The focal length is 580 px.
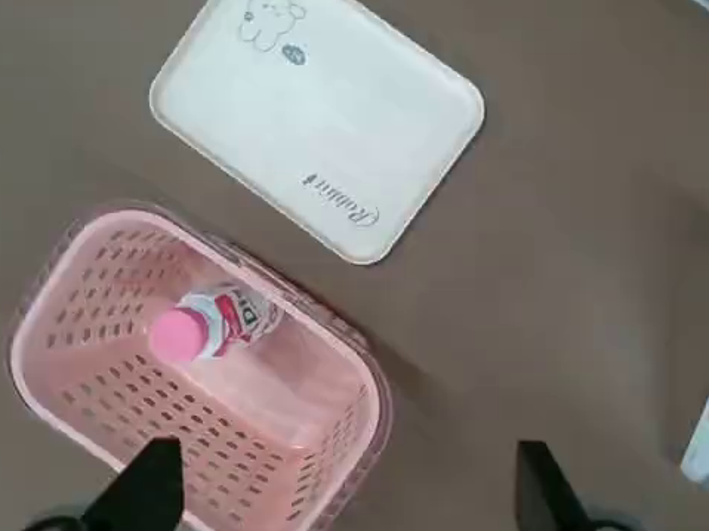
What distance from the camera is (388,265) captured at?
1.976ft

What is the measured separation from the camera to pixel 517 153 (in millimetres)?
581

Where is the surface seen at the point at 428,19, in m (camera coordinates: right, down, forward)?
(0.077, -0.253, 0.585)

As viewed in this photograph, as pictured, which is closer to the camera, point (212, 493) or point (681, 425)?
point (212, 493)

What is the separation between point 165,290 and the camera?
2.050 feet

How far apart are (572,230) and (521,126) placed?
0.12 metres

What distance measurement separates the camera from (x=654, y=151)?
56.4 cm

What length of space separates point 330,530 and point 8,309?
1.422 feet

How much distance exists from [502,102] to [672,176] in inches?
7.39

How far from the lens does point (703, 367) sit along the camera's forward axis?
1.862ft

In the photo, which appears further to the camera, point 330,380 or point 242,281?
point 330,380

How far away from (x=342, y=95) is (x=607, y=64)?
10.69 inches

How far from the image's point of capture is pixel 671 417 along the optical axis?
574 mm

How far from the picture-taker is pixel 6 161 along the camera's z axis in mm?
648

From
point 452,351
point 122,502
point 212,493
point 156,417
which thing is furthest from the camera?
point 452,351

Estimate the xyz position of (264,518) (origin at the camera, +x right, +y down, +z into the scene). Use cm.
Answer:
(-7.8, 21.9, 50.1)

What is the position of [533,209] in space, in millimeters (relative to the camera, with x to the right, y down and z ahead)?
(184, -58, 581)

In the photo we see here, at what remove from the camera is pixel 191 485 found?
1.647 ft

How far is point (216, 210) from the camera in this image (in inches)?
24.50

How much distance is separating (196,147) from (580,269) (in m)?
0.42

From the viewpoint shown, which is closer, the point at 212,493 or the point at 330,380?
the point at 212,493

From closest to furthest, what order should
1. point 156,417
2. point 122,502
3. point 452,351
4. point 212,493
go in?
point 122,502 < point 212,493 < point 156,417 < point 452,351

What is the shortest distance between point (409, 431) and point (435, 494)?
74 millimetres
